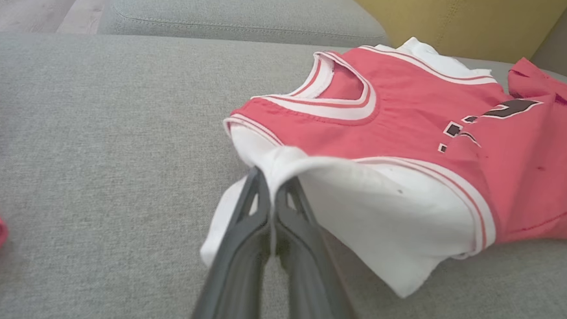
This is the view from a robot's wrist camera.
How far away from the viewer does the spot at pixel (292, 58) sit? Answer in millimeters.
around 355 mm
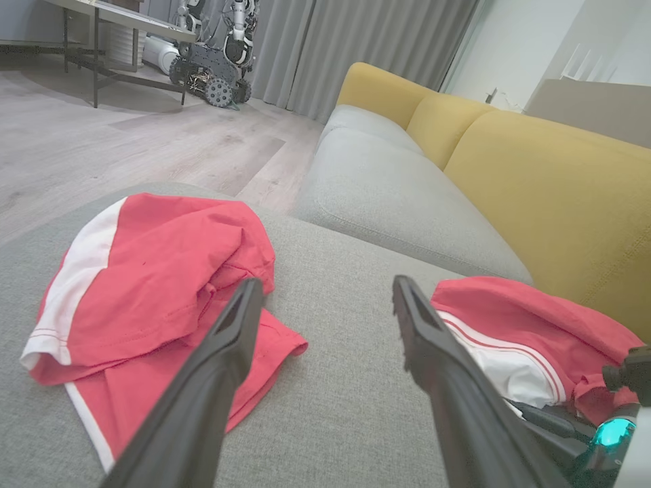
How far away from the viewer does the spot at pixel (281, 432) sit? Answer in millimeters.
around 211 mm
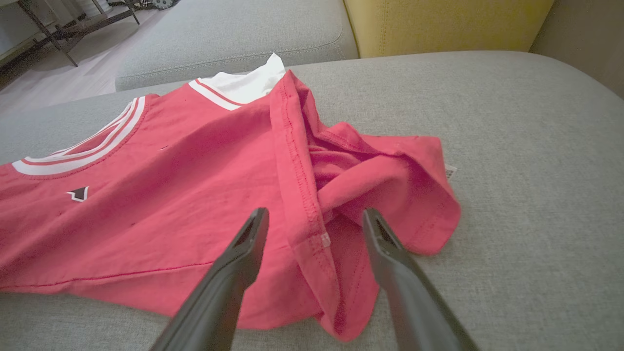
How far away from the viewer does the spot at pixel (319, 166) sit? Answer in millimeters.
around 156 mm
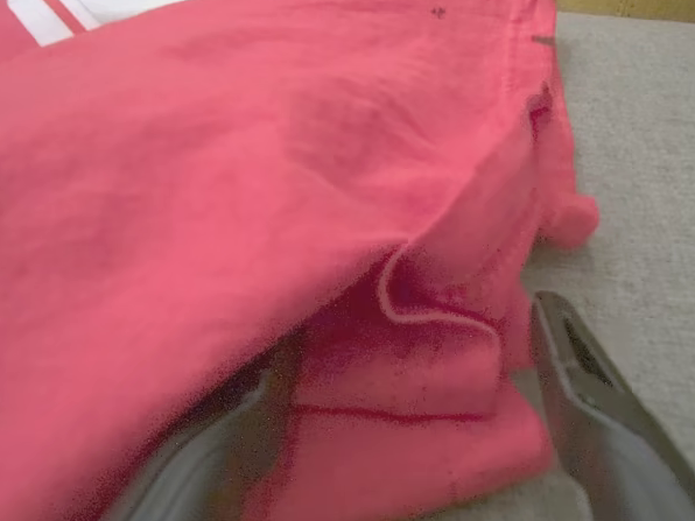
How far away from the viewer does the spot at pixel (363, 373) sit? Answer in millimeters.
around 103 mm
